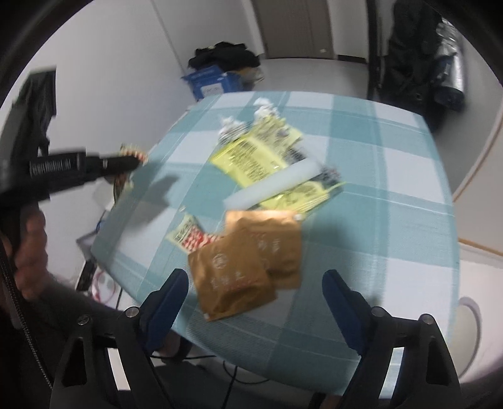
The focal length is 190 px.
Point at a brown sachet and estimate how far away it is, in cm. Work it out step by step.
Pixel: (233, 283)
Edges: (213, 241), (243, 312)
Size in pixels = √((243 − 213)² + (312 − 241)²) = 77 px
Physical size ≈ 6.1 cm
Depth = focal length × physical size / size in pixels = 190 × 6.1 / 77 = 15.1 cm
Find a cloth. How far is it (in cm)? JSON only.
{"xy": [386, 233], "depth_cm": 13.9}
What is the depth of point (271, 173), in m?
0.190
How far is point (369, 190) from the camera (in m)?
0.164
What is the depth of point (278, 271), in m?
0.144
